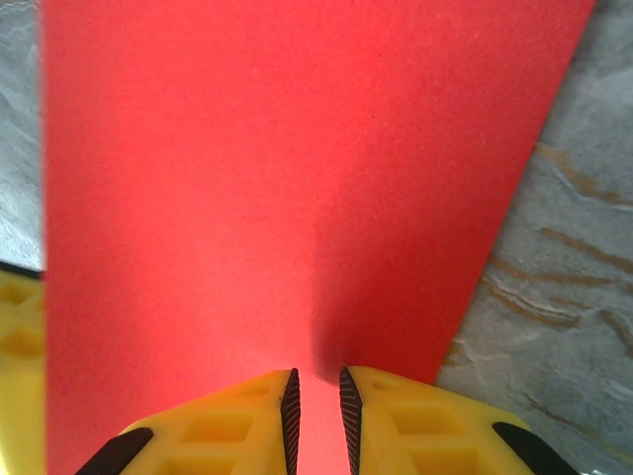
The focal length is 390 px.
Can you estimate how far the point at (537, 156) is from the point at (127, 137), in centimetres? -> About 9.8cm.
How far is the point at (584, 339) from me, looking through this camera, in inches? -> About 2.3in.
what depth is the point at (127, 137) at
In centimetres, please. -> About 10.5cm.
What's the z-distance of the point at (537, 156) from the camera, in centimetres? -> About 5.4cm.
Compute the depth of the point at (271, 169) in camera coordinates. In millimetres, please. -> About 80mm.
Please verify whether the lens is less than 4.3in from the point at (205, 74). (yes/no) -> Yes.
